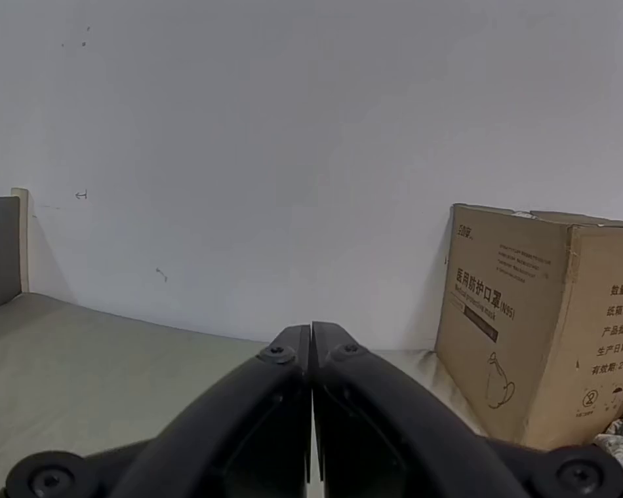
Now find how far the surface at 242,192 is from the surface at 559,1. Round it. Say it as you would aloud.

Fifty-four inches

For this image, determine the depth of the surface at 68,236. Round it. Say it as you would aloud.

Forty-seven inches

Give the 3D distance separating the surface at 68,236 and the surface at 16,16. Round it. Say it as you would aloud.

Thirty-nine inches

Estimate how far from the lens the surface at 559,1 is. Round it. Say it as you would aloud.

Thirty-eight inches

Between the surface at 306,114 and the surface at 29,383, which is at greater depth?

The surface at 306,114

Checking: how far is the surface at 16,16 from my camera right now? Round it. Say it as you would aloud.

Forty inches

